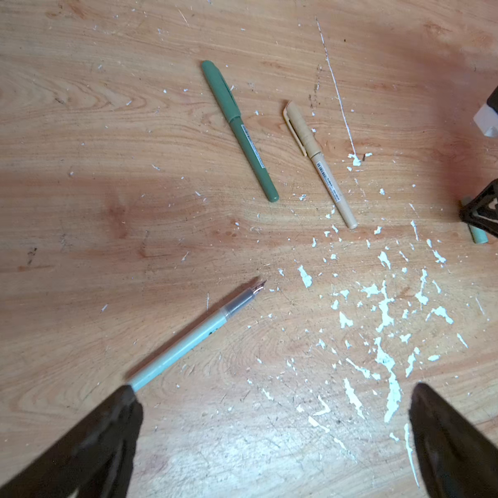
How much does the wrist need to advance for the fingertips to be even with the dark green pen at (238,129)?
217 mm
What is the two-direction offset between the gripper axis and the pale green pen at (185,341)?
left: 62 mm; down: 72 mm
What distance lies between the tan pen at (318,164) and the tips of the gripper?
234 mm
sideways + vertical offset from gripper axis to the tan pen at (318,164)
right: 52 mm; up: 24 mm
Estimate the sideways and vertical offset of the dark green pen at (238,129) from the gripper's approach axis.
left: 27 mm; up: 56 mm
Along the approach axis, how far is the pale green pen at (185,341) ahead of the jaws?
96 mm
